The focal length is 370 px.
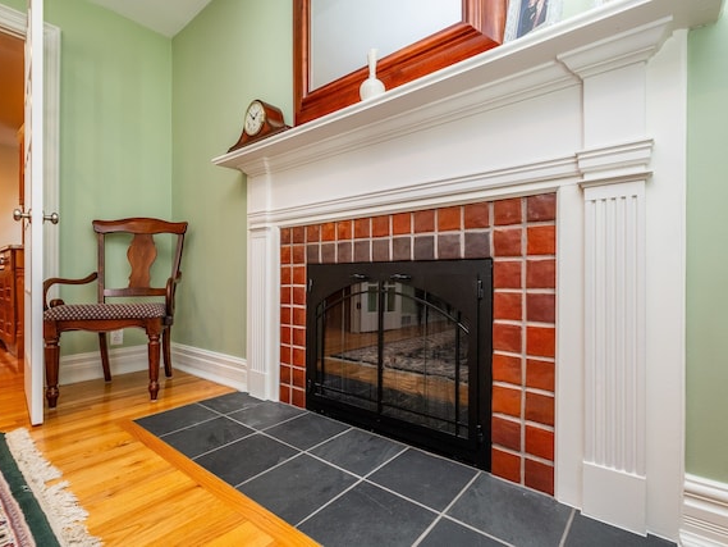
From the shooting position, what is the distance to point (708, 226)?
2.81 ft

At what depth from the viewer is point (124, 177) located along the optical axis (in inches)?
95.3

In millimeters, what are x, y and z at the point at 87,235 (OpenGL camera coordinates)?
(-1683, 233, -2285)

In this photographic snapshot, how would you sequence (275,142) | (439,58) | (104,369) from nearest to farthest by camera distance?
(439,58)
(275,142)
(104,369)

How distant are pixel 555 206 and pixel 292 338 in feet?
4.12

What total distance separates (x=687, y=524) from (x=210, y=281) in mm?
2303

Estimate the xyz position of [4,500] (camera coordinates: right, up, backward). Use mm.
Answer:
(-971, -612, -1016)

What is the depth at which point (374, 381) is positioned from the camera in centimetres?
150

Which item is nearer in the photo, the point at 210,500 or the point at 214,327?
the point at 210,500

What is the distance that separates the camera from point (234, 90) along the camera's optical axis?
215cm

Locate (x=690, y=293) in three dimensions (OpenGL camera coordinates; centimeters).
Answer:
(78, -5, -87)

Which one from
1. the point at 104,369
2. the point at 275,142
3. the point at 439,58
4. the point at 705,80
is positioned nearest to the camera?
the point at 705,80

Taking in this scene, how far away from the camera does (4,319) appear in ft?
10.6

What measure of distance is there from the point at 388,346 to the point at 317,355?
14.9 inches

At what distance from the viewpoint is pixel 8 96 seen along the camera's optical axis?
344 centimetres

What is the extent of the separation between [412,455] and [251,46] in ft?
7.14

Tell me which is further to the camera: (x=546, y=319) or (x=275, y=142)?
(x=275, y=142)

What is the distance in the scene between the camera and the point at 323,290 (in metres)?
1.65

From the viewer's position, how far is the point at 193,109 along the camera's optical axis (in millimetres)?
2430

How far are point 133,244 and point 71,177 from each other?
0.50 metres

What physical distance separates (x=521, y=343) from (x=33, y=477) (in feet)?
4.95

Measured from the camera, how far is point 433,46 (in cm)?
134

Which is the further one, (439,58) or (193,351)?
(193,351)
